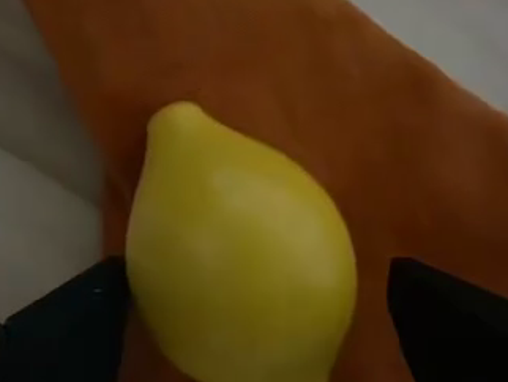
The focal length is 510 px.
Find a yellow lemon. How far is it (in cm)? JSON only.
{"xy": [242, 256], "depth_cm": 8.6}
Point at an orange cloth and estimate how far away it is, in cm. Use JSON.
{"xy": [463, 177], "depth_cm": 11.1}
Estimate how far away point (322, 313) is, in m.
0.089
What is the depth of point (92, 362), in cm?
8.4
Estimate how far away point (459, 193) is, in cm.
11.1
